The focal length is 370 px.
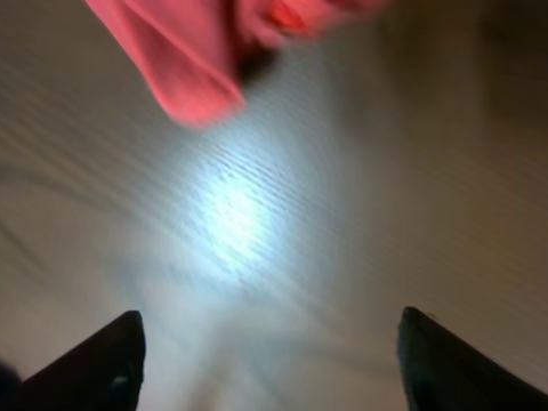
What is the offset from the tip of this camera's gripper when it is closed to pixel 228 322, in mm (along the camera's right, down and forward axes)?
(-26, 36, 128)

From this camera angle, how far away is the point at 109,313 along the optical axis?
244 mm

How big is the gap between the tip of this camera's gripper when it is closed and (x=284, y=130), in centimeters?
10.4

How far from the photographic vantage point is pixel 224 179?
18.9 cm

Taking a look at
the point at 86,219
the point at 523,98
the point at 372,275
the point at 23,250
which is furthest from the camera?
the point at 23,250

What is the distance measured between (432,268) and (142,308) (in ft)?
0.57

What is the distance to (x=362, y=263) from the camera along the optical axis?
189 millimetres

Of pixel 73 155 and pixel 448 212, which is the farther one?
pixel 73 155

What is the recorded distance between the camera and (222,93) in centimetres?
16.5

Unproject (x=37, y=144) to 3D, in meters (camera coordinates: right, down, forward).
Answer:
(-0.134, -0.035, 0.206)

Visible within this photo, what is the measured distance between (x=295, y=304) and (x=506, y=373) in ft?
0.49

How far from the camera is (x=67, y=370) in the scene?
64 millimetres

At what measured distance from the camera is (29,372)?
0.29m

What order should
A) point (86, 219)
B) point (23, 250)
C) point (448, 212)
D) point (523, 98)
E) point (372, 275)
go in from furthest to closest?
point (23, 250) > point (86, 219) > point (372, 275) > point (448, 212) > point (523, 98)

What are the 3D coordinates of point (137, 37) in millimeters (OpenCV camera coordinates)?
(-59, -73, 158)

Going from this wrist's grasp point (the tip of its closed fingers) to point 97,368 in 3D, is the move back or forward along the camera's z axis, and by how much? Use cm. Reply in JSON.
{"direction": "back", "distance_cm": 2.5}

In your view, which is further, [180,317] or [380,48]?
[180,317]

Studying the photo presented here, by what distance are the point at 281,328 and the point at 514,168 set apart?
0.14 m

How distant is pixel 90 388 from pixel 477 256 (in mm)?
169

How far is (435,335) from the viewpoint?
78 mm

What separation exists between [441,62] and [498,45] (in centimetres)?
2.1

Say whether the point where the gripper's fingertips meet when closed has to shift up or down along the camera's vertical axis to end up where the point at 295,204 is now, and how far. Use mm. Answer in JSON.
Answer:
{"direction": "up", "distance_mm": 35}

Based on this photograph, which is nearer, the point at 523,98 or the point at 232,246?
the point at 523,98

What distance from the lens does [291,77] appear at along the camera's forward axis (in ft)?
0.54

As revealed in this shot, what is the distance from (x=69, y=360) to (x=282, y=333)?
16.4 cm

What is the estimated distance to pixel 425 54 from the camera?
149 millimetres

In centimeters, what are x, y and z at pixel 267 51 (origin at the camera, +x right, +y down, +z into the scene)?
(-0.3, -6.7, 16.1)
